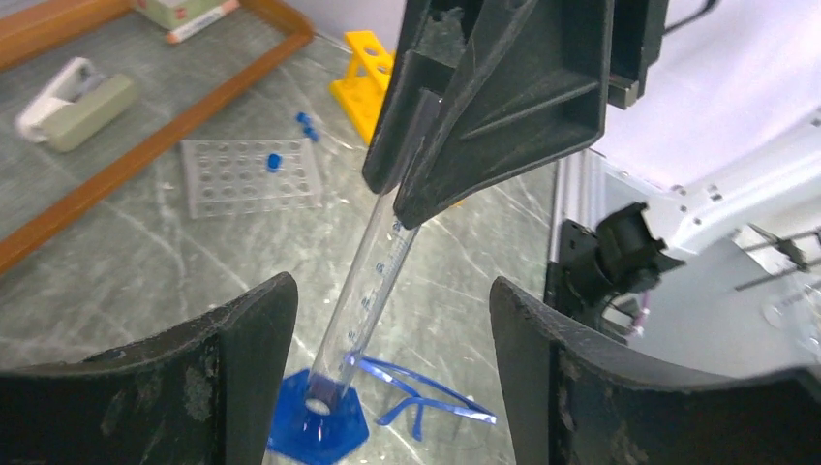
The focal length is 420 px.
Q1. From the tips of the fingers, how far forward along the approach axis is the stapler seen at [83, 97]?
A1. Approx. 273 mm.

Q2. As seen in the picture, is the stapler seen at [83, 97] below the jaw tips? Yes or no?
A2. No.

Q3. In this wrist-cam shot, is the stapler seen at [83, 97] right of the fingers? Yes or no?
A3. no

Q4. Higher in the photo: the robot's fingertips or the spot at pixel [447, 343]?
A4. The robot's fingertips.

